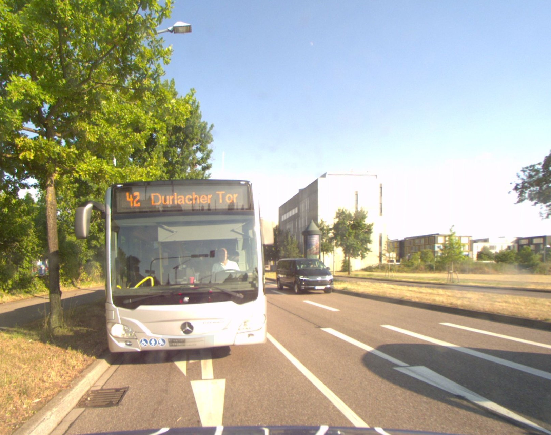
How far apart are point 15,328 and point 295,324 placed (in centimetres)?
744

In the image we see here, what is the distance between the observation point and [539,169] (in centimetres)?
2342

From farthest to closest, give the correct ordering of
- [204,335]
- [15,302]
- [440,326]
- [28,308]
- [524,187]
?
[524,187] > [15,302] > [28,308] > [440,326] > [204,335]

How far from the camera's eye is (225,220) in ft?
15.3

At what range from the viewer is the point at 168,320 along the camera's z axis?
408 cm

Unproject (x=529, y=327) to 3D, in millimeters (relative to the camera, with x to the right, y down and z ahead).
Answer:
(5620, 2559, 7825)

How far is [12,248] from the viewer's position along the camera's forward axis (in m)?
11.6

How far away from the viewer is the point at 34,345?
16.2ft

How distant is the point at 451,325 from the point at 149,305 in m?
7.93

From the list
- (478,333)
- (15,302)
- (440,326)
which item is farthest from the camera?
(15,302)

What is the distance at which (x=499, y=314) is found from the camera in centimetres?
944

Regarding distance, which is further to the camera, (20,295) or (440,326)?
(20,295)

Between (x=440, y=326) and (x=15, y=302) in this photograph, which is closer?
(x=440, y=326)

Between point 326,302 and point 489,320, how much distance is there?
5863mm

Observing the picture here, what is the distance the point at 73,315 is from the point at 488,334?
11161 millimetres

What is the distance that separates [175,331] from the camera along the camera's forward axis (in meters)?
4.10

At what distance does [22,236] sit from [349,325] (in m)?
12.2

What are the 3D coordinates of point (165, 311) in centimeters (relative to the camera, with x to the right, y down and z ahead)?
(-161, 135, 413)

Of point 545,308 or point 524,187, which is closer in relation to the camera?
point 545,308

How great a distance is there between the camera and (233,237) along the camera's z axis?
4873 mm

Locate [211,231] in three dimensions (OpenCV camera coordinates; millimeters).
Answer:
(-1055, 213, 4830)

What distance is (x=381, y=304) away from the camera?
13.0 m

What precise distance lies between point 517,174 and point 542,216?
5476 mm
